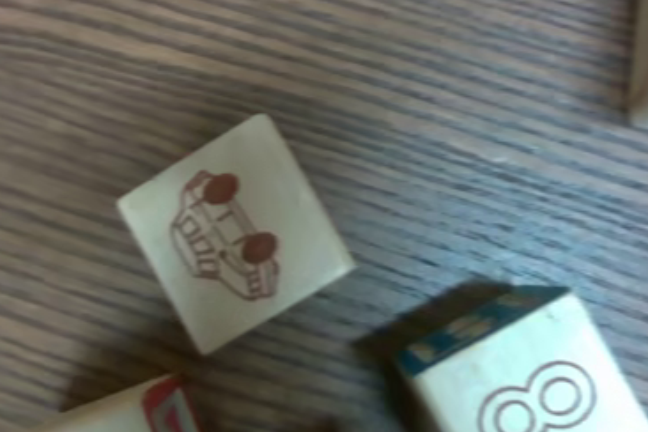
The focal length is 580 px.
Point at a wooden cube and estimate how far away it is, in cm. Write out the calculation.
Position in the image: (225, 218)
Endpoints: (190, 157), (279, 312)
Span in pixels = sqrt((279 - 190)^2 + (312 - 157)^2) = 179 px
Real span: about 3.0 cm
Depth = focal length * real span / span in pixels = 580 * 3.0 / 179 = 9.7 cm
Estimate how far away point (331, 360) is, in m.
0.13
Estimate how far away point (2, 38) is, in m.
0.13
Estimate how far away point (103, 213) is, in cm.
13.0
